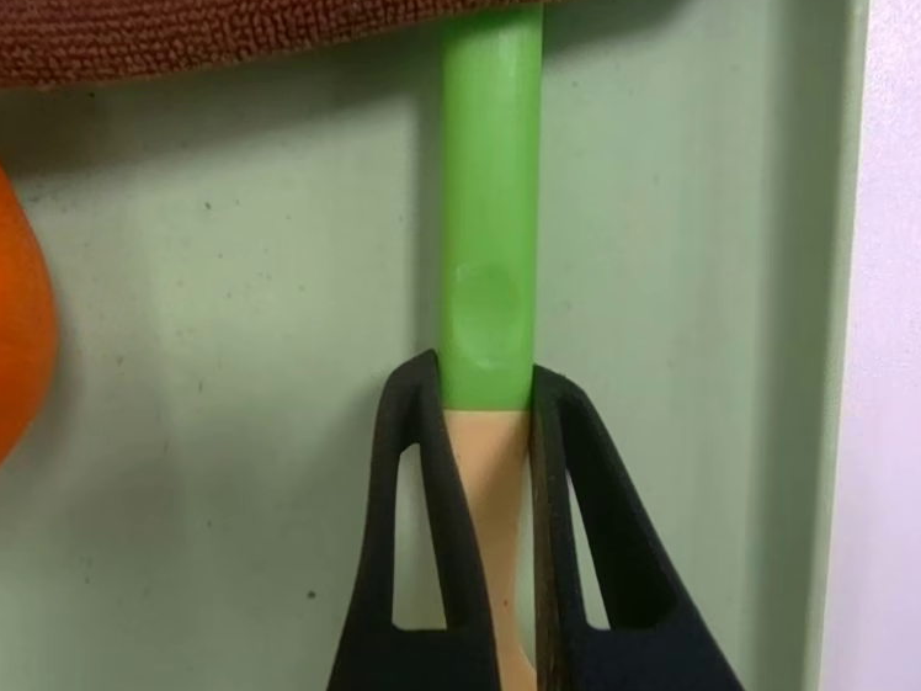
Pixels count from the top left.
<question>Which half of a non-mirrored copy of this photo contains the part of the green tray at (x=60, y=681), right or left?
Options: left | right</question>
<answer>left</answer>
<question>Would swinging the camera left bring the green tray at (x=60, y=681) closer to the middle of the image?
Options: no | yes</question>
<answer>yes</answer>
